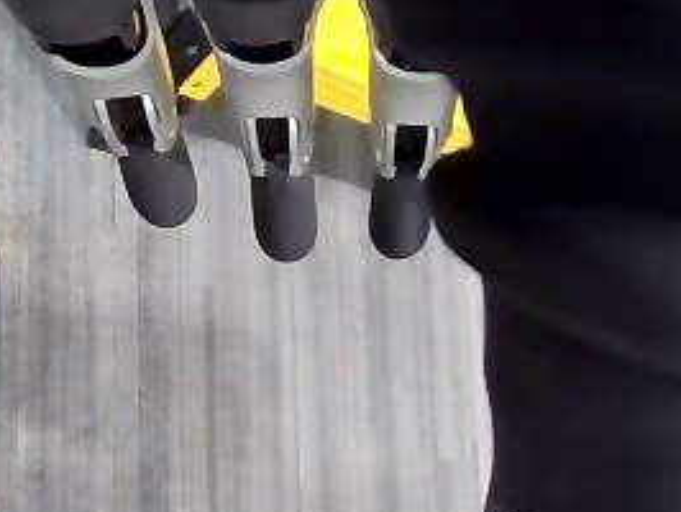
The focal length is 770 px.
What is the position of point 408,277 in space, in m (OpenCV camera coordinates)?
(0.076, 0.029, 0.887)

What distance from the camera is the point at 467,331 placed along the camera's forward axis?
918mm

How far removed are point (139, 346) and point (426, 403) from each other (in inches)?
12.88

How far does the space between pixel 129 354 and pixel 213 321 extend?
0.083 meters

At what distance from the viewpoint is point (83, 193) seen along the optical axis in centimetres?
69.5

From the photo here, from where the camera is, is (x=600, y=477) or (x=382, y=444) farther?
(x=382, y=444)

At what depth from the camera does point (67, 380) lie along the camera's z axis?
64.9 cm

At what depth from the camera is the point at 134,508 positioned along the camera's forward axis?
2.124ft

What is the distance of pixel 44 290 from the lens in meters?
0.657

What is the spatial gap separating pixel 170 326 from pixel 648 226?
671 mm

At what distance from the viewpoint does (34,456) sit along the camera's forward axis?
61.8 centimetres

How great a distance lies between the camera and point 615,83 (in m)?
0.061

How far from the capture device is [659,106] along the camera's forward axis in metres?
0.060

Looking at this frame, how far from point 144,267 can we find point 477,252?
0.660 meters

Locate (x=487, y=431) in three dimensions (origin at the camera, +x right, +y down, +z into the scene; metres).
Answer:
(0.174, 0.215, 0.896)

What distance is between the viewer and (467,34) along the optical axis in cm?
6.8

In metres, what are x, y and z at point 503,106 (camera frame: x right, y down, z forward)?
(0.014, -0.013, 0.070)

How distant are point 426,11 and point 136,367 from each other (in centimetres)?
65.0

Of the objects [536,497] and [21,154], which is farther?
[21,154]

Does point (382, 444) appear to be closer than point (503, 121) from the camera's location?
No

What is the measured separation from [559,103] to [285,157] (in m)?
0.106
